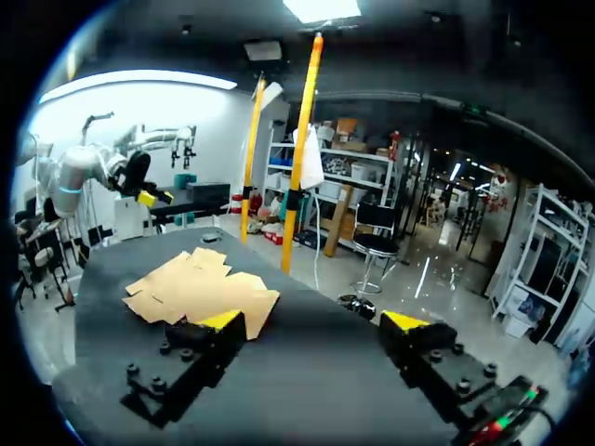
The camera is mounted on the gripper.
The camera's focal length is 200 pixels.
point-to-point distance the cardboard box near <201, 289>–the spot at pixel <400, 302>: 1.9 m
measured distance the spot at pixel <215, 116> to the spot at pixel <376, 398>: 3.8 m
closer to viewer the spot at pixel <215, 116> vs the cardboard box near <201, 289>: the cardboard box near <201, 289>
